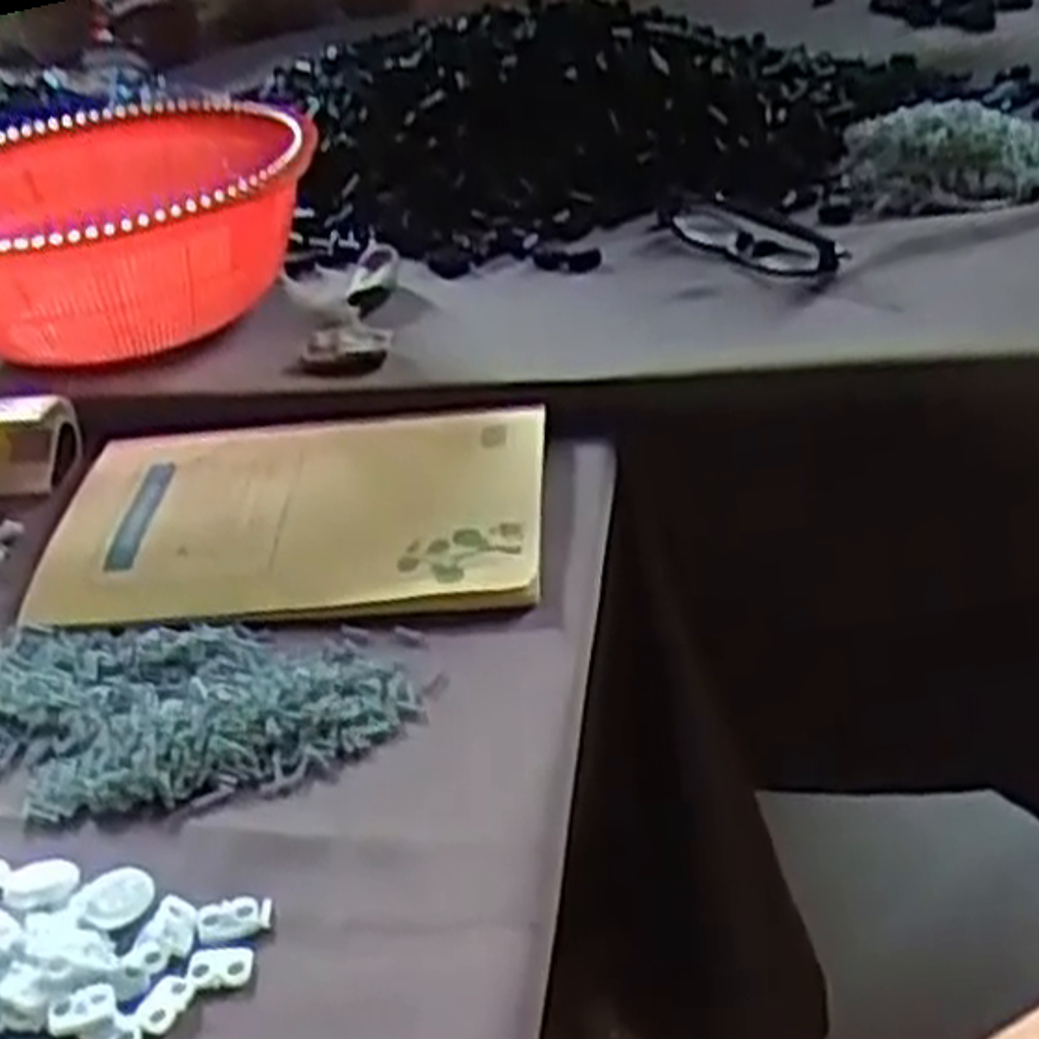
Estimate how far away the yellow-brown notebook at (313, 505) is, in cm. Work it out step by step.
Endpoints: (50, 535), (543, 505)
Physical span ~ 20.8 cm
Span in the image = sqrt((543 - 50)**2 + (535 - 505)**2) = 494 px
Focal length ~ 1430 px
Depth = focal length * physical span / span in the image = 1430 * 20.8 / 494 = 60.2 cm
